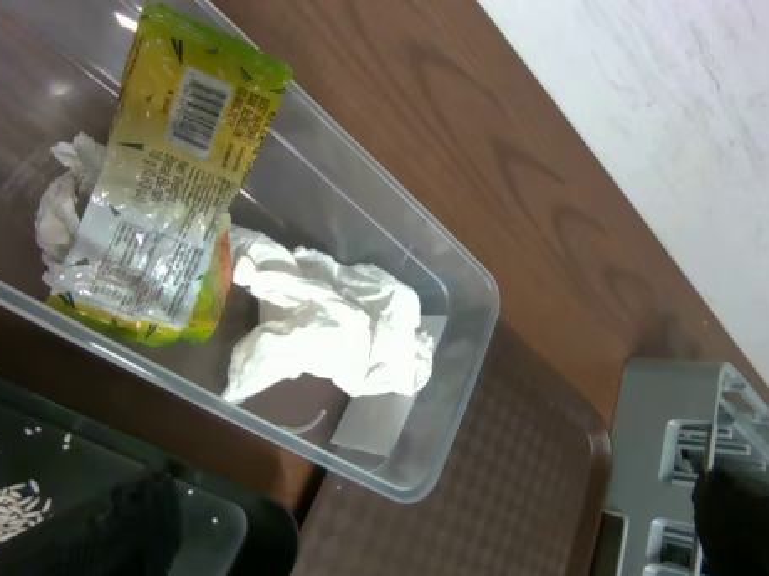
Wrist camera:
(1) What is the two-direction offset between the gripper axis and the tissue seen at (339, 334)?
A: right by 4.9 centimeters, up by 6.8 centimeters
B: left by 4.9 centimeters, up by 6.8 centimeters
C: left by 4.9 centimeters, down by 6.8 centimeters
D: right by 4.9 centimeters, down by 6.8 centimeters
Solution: C
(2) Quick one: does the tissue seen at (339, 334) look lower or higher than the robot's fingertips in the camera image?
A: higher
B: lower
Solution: A
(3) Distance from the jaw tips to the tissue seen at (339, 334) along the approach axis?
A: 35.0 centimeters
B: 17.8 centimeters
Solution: B
